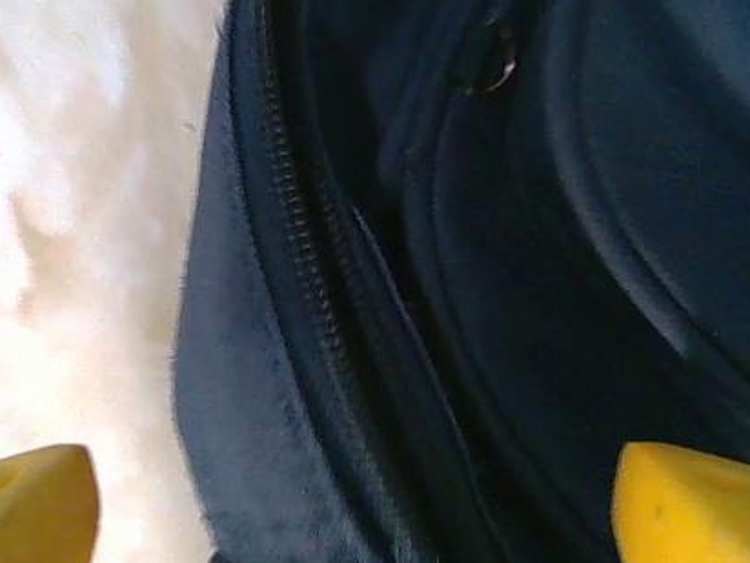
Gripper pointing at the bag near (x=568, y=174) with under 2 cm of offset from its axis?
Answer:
no
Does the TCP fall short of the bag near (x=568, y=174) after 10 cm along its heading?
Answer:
no
